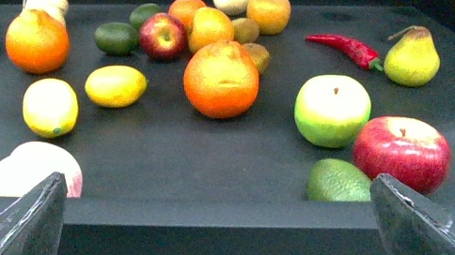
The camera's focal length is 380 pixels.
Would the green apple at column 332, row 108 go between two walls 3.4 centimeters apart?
no
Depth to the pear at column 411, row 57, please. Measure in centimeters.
approximately 55.0 centimeters
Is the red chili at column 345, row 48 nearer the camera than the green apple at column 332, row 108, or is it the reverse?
the green apple
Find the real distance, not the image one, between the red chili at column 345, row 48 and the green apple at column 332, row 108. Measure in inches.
approximately 12.0 inches
